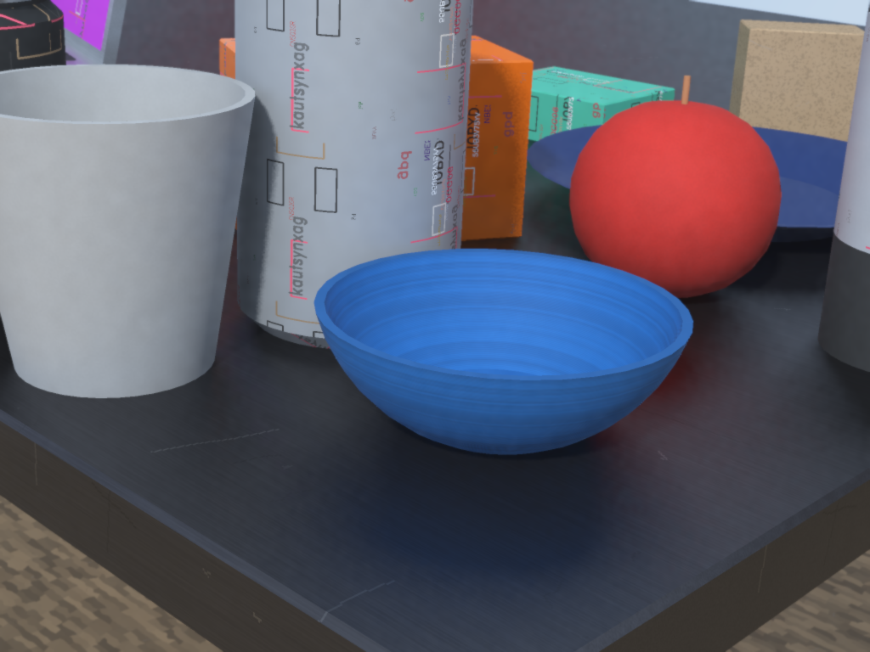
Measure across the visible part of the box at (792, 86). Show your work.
Actual size ≈ 5.8 cm
Edge pixels: (786, 130), (802, 23)
Size in pixels = √((802 - 786)² + (130 - 23)²) = 108 px
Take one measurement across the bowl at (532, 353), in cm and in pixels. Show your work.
Actual size ≈ 9.6 cm
Edge pixels: (326, 341), (675, 362)
Size in pixels = √((675 - 326)² + (362 - 341)²) = 350 px
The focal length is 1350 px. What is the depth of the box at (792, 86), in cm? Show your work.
Depth = focal length × actual size / size in pixels = 1350 × 5.8 / 108 = 72.5 cm
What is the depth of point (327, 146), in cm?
42.3
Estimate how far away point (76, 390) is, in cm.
40.7
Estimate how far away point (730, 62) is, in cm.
103.7
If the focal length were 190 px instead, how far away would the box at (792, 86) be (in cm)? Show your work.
Depth = focal length × actual size / size in pixels = 190 × 5.8 / 108 = 10.2 cm
